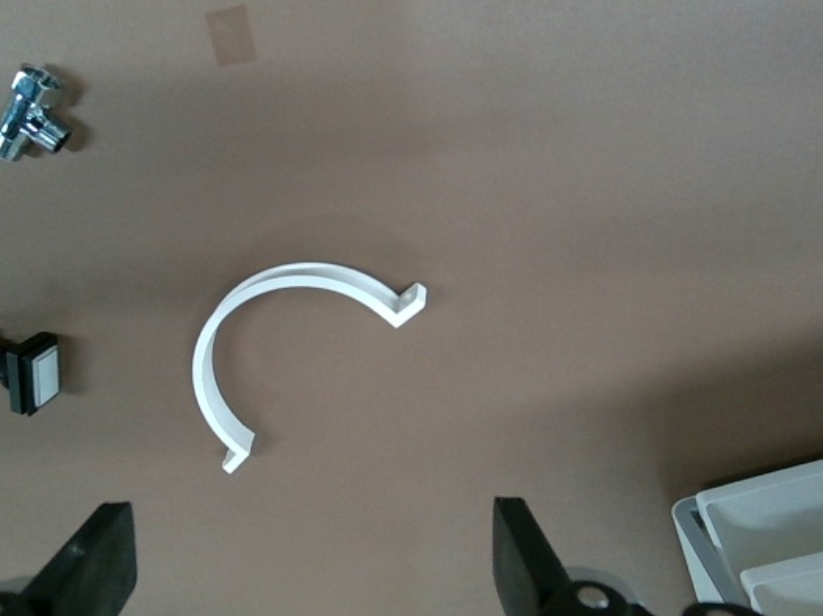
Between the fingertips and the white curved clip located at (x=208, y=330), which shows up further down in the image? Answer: The fingertips.
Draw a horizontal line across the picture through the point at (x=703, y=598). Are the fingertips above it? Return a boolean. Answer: True.
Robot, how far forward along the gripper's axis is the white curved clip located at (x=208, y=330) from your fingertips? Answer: About 24.0 centimeters.
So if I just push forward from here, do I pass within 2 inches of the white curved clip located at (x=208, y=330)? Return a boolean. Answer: False
